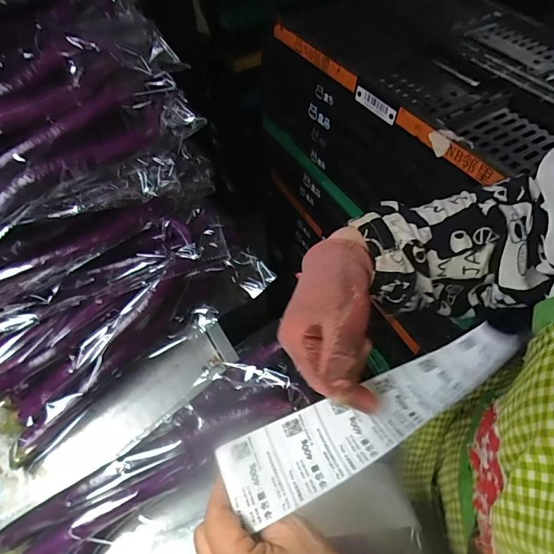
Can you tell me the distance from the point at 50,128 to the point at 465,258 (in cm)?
42.1

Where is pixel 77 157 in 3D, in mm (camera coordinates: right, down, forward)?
(-204, -122, 407)

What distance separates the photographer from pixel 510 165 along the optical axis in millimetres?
468

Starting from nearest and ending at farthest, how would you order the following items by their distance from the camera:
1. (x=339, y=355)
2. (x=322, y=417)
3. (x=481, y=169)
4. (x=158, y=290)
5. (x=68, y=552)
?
(x=339, y=355) → (x=322, y=417) → (x=68, y=552) → (x=481, y=169) → (x=158, y=290)

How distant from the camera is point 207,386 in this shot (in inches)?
18.84

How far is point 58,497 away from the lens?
400 mm

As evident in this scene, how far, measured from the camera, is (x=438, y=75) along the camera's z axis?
567mm

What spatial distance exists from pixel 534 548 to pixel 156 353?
432 millimetres

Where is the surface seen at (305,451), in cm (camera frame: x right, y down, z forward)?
(2.1, 13.1, 29.7)

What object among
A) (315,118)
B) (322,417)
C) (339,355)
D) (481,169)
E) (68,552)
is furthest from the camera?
(315,118)

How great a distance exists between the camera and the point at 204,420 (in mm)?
444

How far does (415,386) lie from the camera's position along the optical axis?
1.065 ft

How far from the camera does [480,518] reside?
31.8 cm

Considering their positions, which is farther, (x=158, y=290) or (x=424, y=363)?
(x=158, y=290)

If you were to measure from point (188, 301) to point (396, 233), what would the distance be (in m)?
0.332

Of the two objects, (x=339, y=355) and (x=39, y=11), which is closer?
(x=339, y=355)

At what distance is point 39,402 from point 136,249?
217 mm

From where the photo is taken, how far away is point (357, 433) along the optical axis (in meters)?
0.303

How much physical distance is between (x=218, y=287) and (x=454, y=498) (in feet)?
1.263

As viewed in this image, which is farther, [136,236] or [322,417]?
[136,236]

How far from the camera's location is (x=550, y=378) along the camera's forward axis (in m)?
0.233

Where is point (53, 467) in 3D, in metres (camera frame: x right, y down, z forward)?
(-0.257, 0.219, 0.457)

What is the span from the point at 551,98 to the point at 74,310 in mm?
686
